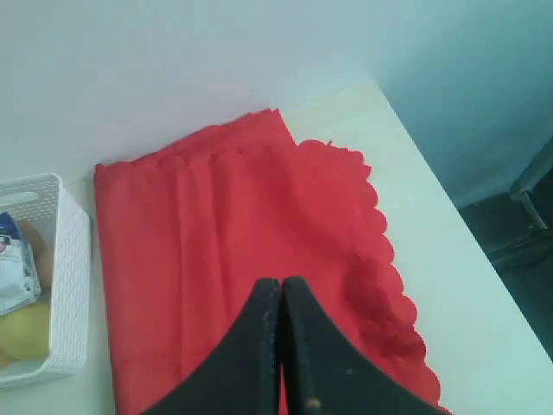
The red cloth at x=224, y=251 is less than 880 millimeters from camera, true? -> yep
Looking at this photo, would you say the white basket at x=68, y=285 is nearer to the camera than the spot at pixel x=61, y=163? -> yep
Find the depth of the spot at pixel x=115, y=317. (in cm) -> 46.7
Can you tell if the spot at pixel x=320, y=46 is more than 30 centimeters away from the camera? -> yep
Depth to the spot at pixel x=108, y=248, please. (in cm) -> 50.6
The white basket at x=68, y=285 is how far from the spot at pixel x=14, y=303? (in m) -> 0.053
